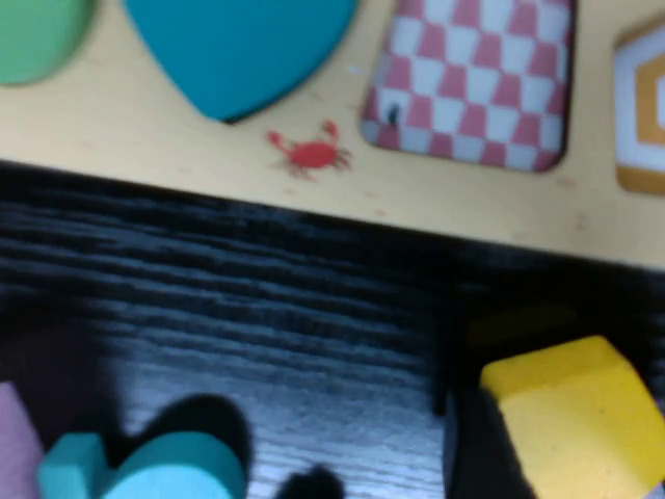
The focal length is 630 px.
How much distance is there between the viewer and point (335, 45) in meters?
0.079

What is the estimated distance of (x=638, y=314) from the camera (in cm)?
10.4

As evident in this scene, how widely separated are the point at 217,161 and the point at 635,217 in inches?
2.36

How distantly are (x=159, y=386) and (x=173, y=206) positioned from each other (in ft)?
0.107

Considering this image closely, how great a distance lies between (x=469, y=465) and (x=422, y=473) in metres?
0.034

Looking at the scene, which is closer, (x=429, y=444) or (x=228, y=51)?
(x=228, y=51)

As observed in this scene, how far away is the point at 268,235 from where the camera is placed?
0.328 feet

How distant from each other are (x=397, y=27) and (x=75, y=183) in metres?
0.054

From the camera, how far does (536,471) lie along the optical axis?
0.090 meters

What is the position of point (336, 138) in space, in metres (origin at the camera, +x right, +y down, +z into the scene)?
(0.002, -0.016, 0.087)

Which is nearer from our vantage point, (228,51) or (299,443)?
(228,51)

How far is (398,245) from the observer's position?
0.329 ft

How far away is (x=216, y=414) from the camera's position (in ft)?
0.364

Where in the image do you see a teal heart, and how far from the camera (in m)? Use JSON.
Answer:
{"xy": [240, 47], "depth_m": 0.078}

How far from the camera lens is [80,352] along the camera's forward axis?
0.108 m

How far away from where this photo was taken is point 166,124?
0.285ft

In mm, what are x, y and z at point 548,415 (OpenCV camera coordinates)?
(32, 23, 91)
